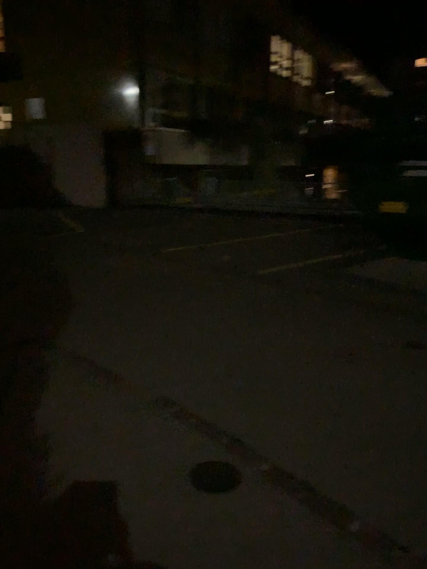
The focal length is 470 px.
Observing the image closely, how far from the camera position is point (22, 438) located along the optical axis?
274cm

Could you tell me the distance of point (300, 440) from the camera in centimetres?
282

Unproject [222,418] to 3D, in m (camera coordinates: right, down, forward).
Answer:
(0.06, 0.90, 3.05)

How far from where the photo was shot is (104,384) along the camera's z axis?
11.4 feet

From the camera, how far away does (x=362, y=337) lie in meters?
4.68

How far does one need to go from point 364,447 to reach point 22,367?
264cm

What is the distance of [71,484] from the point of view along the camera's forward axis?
7.62 feet

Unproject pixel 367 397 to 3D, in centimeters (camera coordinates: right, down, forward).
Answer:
(110, 85, 338)

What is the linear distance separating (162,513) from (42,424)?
1.10m

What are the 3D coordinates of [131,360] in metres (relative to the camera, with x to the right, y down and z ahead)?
(-0.68, 0.68, 3.96)

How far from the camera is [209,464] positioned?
256 centimetres

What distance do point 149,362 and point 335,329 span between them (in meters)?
2.08

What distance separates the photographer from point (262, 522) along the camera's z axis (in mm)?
2129

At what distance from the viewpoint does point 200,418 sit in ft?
9.98

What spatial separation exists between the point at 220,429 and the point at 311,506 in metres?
0.80

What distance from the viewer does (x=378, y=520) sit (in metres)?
2.19

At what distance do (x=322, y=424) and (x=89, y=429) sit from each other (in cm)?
145
